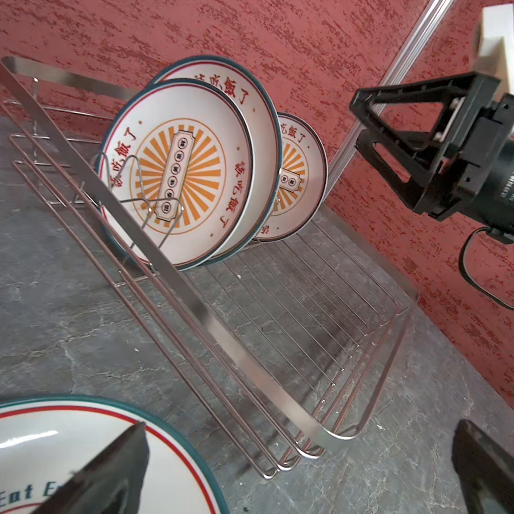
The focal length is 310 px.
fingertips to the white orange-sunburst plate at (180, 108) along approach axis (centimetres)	28.7
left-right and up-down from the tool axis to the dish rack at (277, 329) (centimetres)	left 2.4; down 15.3
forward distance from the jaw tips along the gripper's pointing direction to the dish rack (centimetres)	24.9
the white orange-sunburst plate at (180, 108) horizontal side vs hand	left
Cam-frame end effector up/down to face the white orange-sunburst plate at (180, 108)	up
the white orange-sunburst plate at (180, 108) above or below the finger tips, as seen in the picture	above
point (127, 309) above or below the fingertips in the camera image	above
